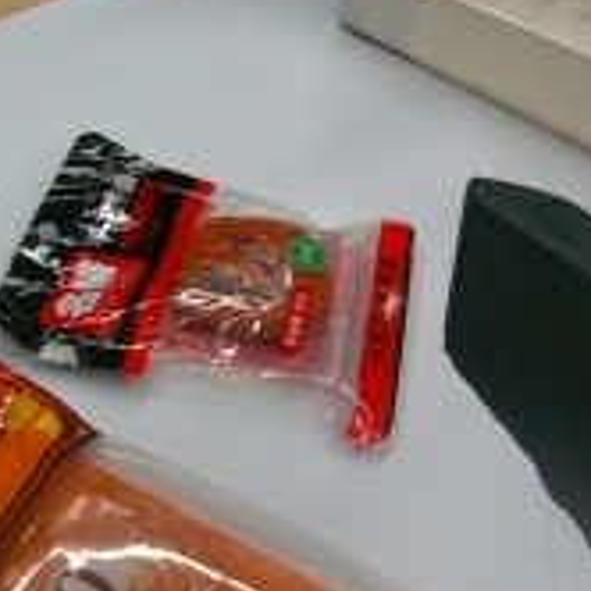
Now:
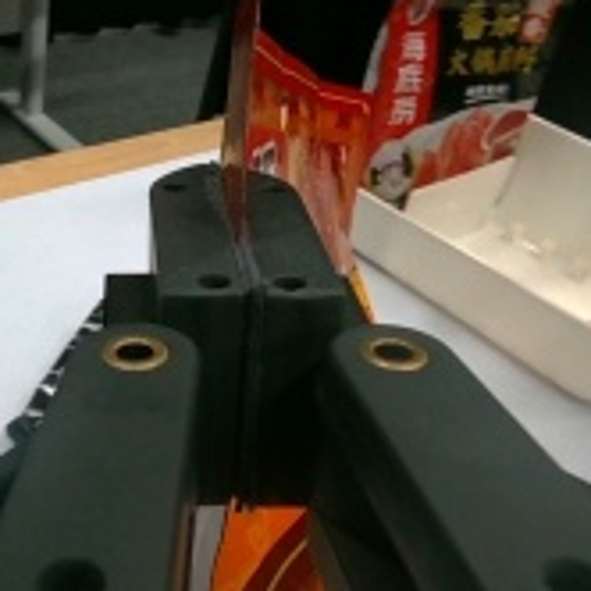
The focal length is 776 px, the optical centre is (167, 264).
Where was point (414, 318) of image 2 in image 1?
[450, 109]
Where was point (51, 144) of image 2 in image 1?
out of view
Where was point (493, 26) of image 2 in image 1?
out of view
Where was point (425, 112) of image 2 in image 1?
out of view
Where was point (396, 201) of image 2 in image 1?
out of view
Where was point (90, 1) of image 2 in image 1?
out of view
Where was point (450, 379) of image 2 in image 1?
on the gripper
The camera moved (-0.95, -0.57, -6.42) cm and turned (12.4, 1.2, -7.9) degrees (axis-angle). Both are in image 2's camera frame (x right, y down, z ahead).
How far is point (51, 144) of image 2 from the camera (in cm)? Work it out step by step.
In image 1: out of view, so can't triangulate
Estimated depth ≈ 198.0 cm
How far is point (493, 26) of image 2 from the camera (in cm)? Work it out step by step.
In image 1: out of view, so can't triangulate
Estimated depth ≈ 49.4 cm
